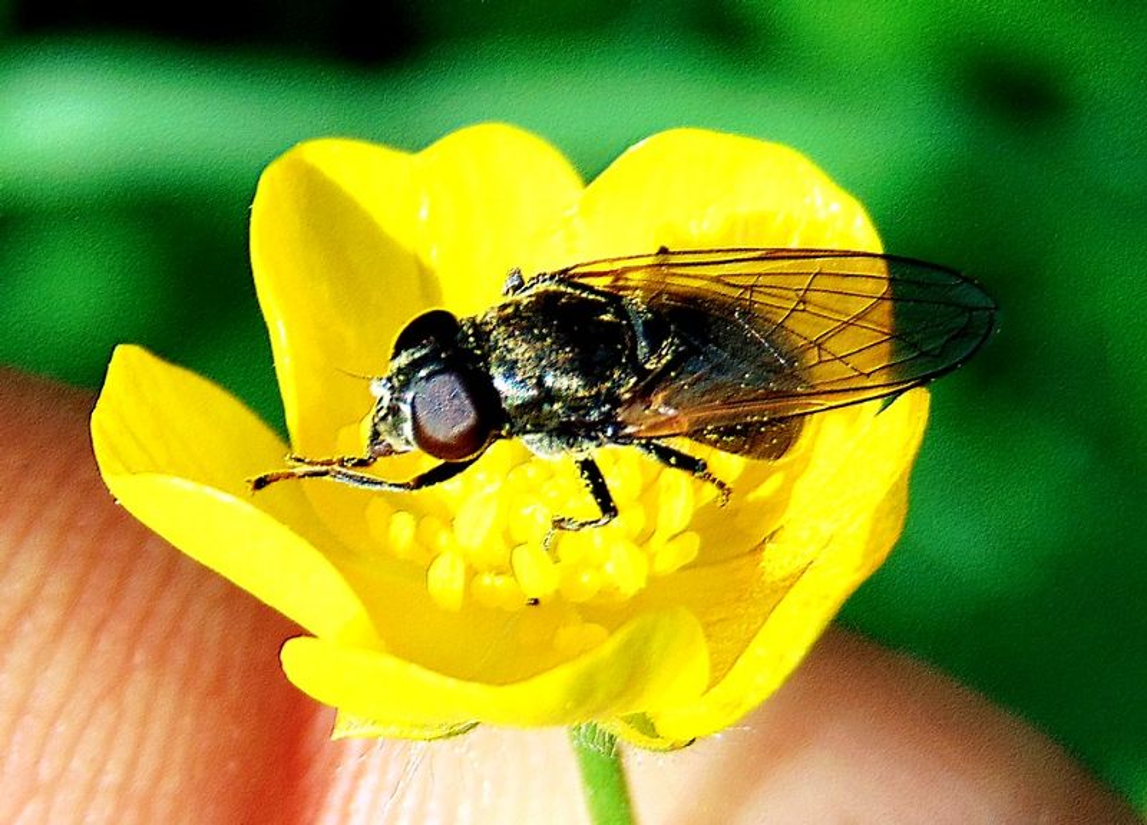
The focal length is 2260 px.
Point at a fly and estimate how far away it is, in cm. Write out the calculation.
Position in the image: (658, 362)
Edge pixels: (251, 482), (991, 299)
Apparent size = sqrt((991 - 251)**2 + (482 - 299)**2) = 762 px
Actual size ~ 1.2 cm
Depth = focal length * actual size / apparent size = 2260 * 1.2 / 762 = 3.6 cm
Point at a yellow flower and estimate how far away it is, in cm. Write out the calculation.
Position in the image: (476, 533)
Edge pixels: (115, 366), (895, 538)
Apparent size = sqrt((895 - 115)**2 + (538 - 366)**2) = 799 px
Actual size ~ 1.3 cm
Depth = focal length * actual size / apparent size = 2260 * 1.3 / 799 = 3.7 cm
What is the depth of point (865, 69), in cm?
4.6
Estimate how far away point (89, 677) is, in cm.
4.2
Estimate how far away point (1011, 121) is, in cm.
4.7
